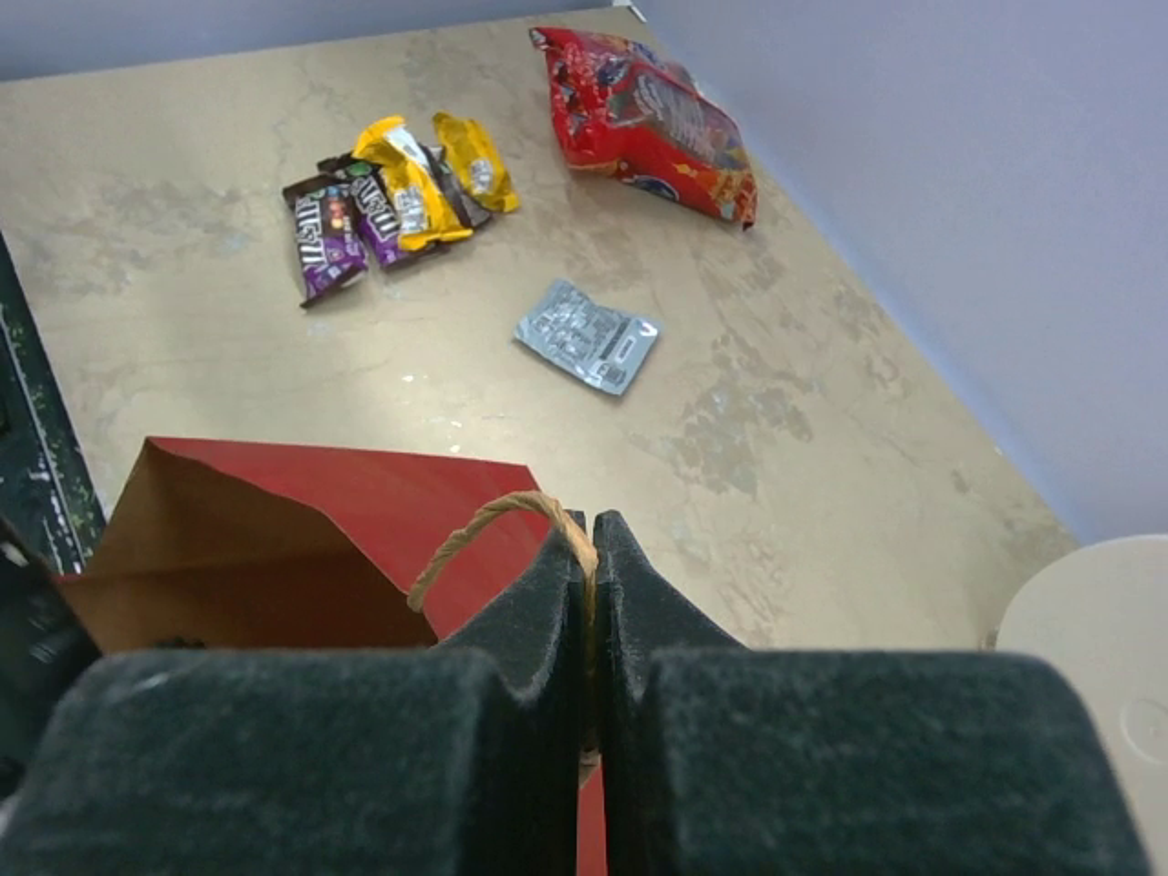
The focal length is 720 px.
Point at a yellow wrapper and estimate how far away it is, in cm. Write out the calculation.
Pixel: (471, 154)
Opposite edges: (455, 172), (496, 151)
Span in pixels = √((496 - 455)² + (172 - 151)²) = 46 px
True span ≈ 4.2 cm
Depth = focal length × true span / span in pixels = 720 × 4.2 / 46 = 65.7 cm
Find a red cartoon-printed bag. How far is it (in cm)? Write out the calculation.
Pixel: (634, 123)
Opposite edges: (623, 181), (664, 60)
Span in pixels = √((664 - 623)² + (181 - 60)²) = 128 px
True span ≈ 12.1 cm
Depth = focal length × true span / span in pixels = 720 × 12.1 / 128 = 68.1 cm
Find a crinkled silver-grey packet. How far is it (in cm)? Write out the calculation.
Pixel: (594, 342)
Opposite edges: (539, 303), (639, 364)
Span in pixels = √((639 - 539)² + (364 - 303)²) = 117 px
True span ≈ 10.2 cm
Depth = focal length × true span / span in pixels = 720 × 10.2 / 117 = 62.8 cm
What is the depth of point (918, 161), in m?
0.673
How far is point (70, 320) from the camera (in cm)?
52.3
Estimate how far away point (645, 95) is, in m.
0.652
